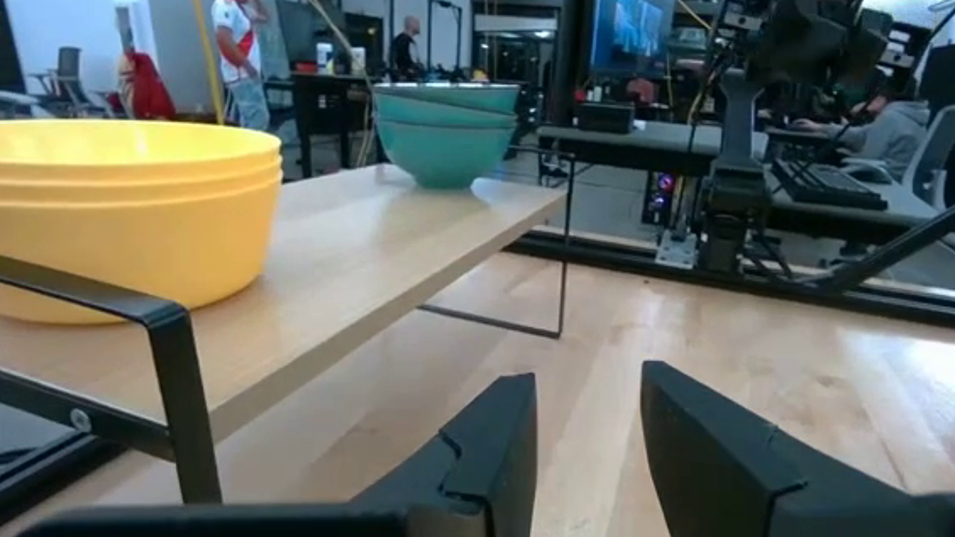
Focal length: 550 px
Query: Are the gripper fingertips closer than 100 mm to the yellow bowl at (176, 248)? Return JSON.
Result: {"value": false}
